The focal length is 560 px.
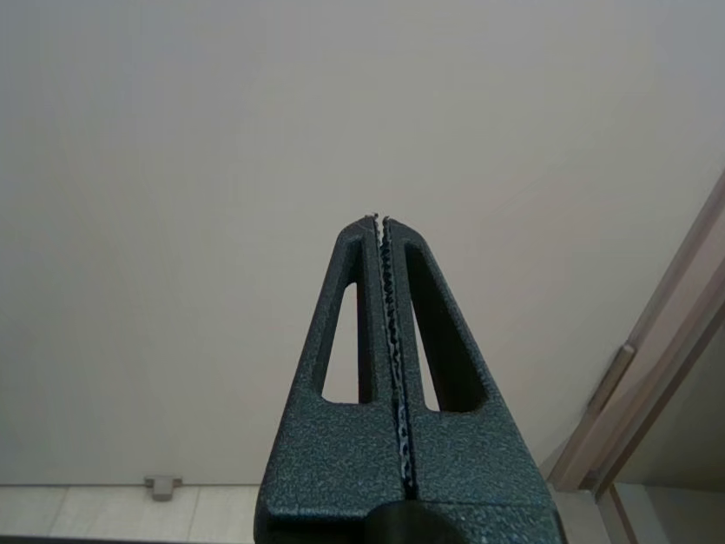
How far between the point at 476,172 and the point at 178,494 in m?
0.629

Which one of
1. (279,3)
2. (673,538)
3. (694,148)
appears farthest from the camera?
(673,538)

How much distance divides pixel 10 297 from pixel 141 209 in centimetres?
19.7

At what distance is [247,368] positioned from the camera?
66.5 centimetres

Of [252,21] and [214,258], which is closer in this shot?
[252,21]

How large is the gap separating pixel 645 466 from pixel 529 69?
2.019ft

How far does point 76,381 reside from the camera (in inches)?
25.64

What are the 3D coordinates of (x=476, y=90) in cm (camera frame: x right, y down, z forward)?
(9.7, -15.7, 48.5)

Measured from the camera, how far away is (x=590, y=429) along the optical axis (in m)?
0.793

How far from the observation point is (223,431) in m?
0.731

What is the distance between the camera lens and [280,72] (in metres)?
0.454

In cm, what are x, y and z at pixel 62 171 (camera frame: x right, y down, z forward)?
(-27.8, -9.2, 48.5)

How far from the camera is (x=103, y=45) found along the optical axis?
424 mm

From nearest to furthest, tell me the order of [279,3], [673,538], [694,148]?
[279,3], [694,148], [673,538]

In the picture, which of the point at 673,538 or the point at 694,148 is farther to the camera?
the point at 673,538

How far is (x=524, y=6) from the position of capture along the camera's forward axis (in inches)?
17.60

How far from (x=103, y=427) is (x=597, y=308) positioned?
0.643 m

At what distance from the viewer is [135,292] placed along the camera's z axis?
1.894 ft

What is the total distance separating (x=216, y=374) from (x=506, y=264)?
36.5cm

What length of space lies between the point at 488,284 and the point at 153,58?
408 millimetres

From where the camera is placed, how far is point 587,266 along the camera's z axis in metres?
0.623

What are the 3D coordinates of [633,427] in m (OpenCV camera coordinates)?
(0.368, 0.213, 0.778)

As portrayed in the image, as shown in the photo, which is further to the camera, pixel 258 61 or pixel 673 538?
pixel 673 538
